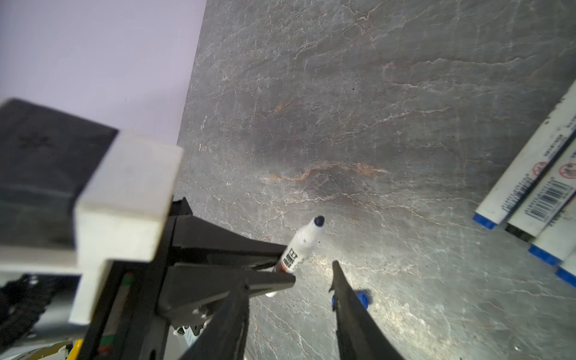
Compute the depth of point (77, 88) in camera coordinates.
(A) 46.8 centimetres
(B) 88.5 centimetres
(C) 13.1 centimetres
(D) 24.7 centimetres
(A) 46.8 centimetres
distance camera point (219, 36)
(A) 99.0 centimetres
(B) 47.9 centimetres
(B) 47.9 centimetres
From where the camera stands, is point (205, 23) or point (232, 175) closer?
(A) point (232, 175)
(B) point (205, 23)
(A) point (232, 175)
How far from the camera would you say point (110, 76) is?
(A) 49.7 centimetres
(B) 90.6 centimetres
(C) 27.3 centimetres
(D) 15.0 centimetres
(A) 49.7 centimetres
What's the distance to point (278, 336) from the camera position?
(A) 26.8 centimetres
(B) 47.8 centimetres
(A) 26.8 centimetres
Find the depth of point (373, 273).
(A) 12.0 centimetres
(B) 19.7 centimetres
(B) 19.7 centimetres
